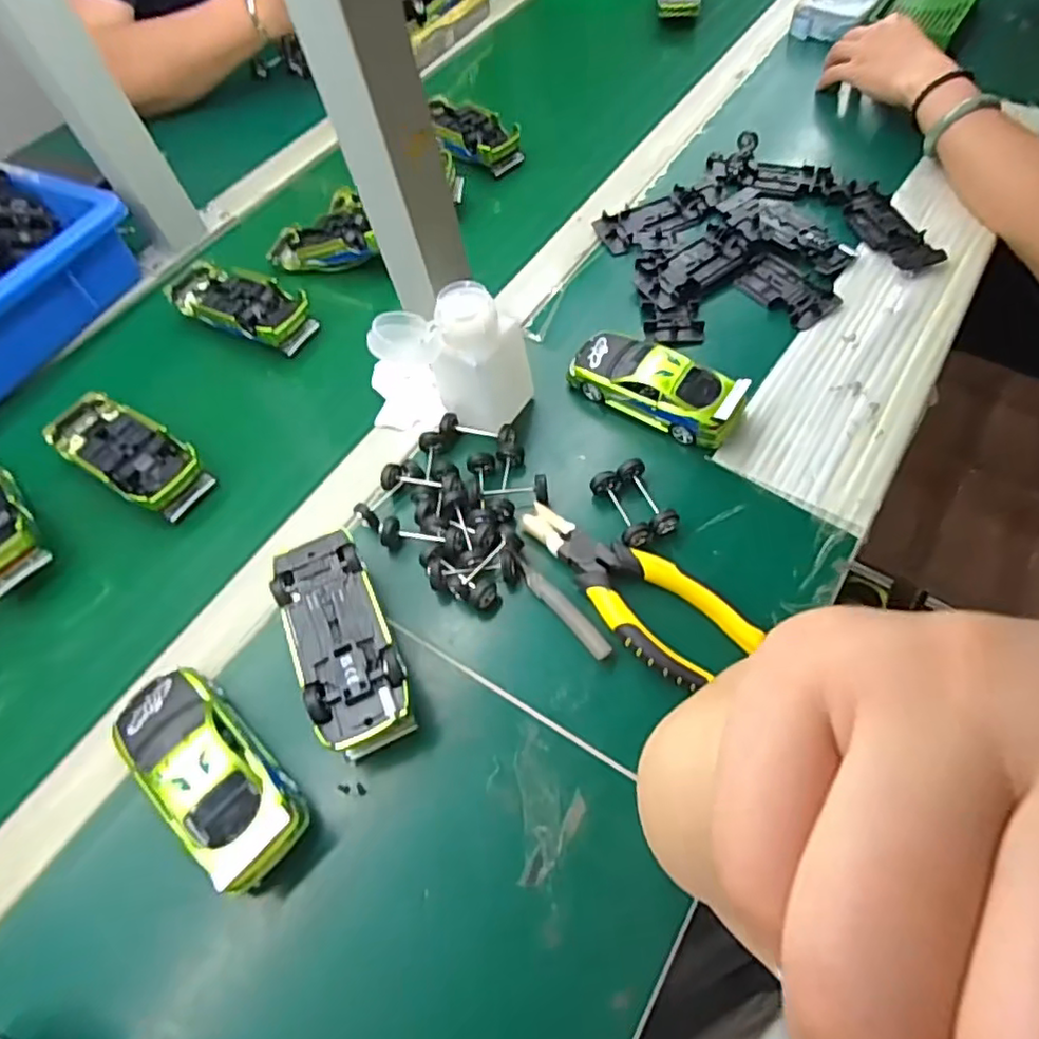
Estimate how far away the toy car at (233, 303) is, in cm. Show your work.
Edge pixels: (178, 278), (317, 331)
Real span: about 12.8 cm
Span in the image = sqrt((317 - 178)^2 + (331 - 278)^2) = 149 px
Focal length: about 690 px
Depth = focal length * real span / span in the image = 690 * 12.8 / 149 = 59.3 cm
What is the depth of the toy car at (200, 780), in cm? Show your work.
Edge pixels: (141, 688), (276, 866)
Real span: about 12.0 cm
Span in the image = sqrt((276 - 141)^2 + (866 - 688)^2) = 223 px
Depth = focal length * real span / span in the image = 690 * 12.0 / 223 = 37.1 cm
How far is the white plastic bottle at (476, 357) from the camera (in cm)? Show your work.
Edge pixels: (460, 281), (494, 435)
Real span: about 10.9 cm
Span in the image = sqrt((494 - 460)^2 + (435 - 281)^2) = 158 px
Depth = focal length * real span / span in the image = 690 * 10.9 / 158 = 47.6 cm
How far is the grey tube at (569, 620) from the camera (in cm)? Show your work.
Edge pixels: (527, 572), (609, 657)
Real span: about 7.3 cm
Span in the image = sqrt((609 - 527)^2 + (657 - 572)^2) = 118 px
Depth = focal length * real span / span in the image = 690 * 7.3 / 118 = 42.7 cm
